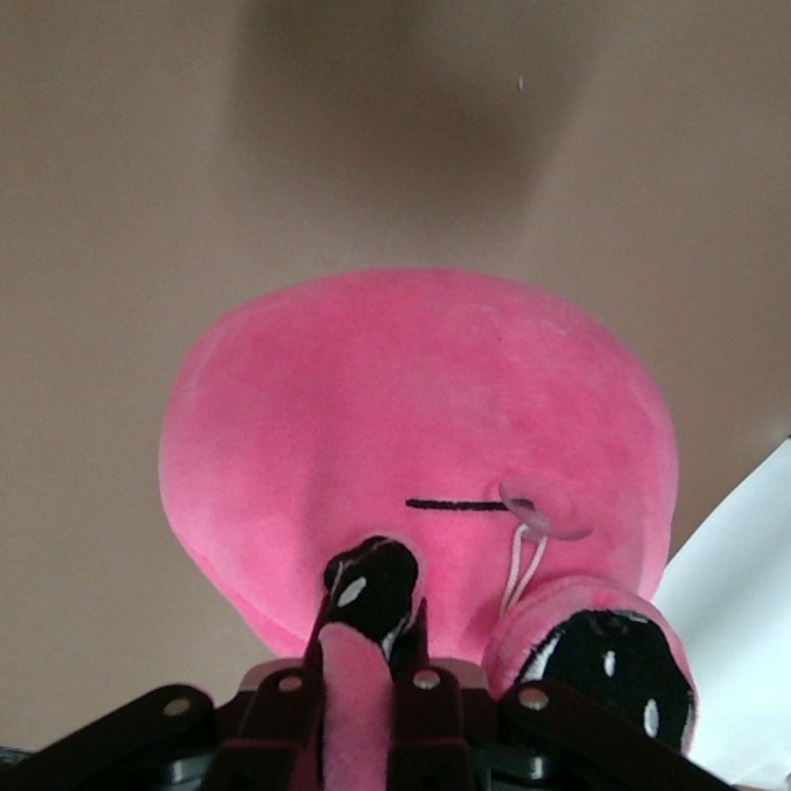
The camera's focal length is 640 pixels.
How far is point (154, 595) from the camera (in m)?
0.657
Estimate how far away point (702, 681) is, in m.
0.788
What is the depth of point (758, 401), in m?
0.555
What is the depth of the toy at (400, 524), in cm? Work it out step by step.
Real span ≈ 16.4 cm
Edge pixels: (188, 552), (675, 489)
Span in the image = √((675 - 188)² + (552 - 489)²) = 491 px
Depth = focal length · real span / span in the image = 640 · 16.4 / 491 = 21.4 cm
